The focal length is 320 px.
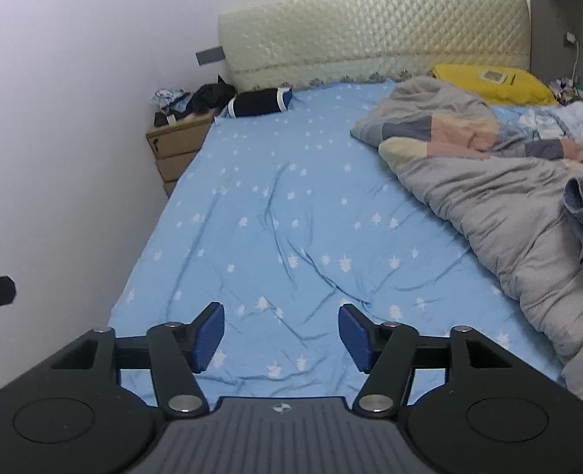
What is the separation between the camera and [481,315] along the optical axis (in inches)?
20.96

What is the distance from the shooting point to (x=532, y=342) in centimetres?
45.6

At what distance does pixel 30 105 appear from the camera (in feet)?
2.649

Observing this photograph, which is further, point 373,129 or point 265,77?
point 265,77

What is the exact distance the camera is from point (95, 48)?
1089 millimetres

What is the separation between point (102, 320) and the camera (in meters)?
1.211

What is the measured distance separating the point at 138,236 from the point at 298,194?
973mm

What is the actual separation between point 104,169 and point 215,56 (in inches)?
35.19

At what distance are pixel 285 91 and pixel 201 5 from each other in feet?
2.359

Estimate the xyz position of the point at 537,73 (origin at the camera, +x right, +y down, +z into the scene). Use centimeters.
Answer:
(137.9, -89.8, 125.0)

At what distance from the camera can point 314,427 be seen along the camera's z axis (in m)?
0.053

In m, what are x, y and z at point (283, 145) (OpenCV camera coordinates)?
(-0.030, -0.339, 1.180)

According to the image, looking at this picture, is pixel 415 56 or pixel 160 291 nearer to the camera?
pixel 160 291

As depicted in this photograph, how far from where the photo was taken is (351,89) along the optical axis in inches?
58.47

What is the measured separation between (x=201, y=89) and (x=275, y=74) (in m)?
0.401

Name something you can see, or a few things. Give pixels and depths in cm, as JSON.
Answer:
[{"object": "quilted headboard", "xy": [372, 41], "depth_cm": 138.7}, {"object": "black roll pillow", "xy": [261, 102], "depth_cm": 144.4}, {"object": "yellow pillow", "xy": [498, 80], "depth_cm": 117.9}, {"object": "bunched grey patchwork quilt", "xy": [502, 189], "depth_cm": 60.5}, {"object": "sheet", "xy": [285, 206], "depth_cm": 90.1}]

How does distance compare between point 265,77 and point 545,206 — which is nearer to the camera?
point 545,206

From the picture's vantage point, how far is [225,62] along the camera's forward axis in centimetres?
160.1
